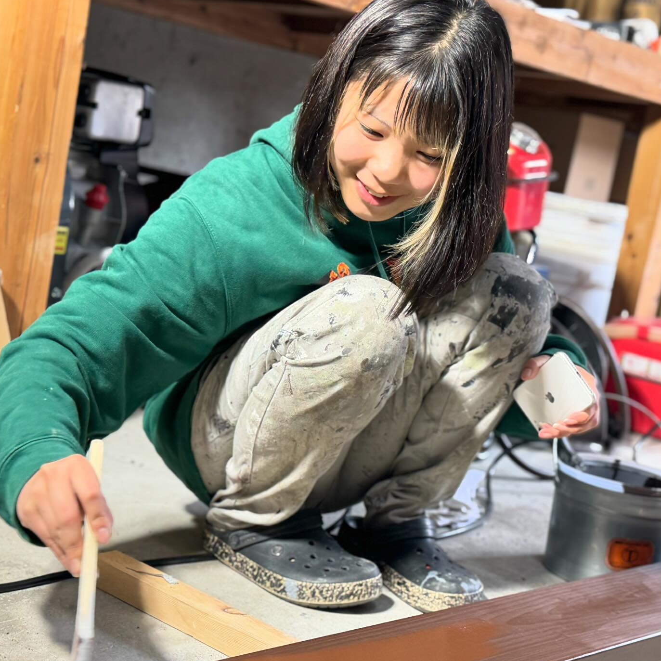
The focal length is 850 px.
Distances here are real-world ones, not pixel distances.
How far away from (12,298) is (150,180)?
1055mm

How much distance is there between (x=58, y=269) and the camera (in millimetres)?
1480

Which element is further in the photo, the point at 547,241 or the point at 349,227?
the point at 547,241

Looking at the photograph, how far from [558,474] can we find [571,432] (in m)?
0.26

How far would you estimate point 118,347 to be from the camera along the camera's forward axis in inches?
32.4

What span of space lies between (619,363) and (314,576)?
130 centimetres

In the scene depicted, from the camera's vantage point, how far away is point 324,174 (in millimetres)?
933

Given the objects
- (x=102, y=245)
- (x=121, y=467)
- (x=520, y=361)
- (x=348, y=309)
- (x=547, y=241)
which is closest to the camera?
(x=348, y=309)

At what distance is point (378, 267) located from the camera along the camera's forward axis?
1037mm

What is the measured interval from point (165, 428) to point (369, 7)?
0.58 m

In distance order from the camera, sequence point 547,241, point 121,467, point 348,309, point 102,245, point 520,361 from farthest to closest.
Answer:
point 547,241 → point 102,245 → point 121,467 → point 520,361 → point 348,309

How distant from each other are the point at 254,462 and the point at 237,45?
6.40ft

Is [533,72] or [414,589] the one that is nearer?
[414,589]

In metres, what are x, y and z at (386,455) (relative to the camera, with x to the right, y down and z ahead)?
(0.07, 0.16, 1.10)

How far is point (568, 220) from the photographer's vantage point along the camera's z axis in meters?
2.18

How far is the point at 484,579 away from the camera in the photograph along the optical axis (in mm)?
1174

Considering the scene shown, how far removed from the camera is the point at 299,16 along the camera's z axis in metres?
2.40

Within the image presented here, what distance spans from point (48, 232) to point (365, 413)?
664mm

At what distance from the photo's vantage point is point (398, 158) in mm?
851

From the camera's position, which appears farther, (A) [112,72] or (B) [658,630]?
(A) [112,72]

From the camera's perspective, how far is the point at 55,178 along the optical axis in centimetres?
132

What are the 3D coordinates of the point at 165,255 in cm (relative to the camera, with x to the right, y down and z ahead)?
(-17, -8, 89)

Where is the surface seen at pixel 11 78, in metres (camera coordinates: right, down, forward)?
(-0.47, -0.37, 1.25)
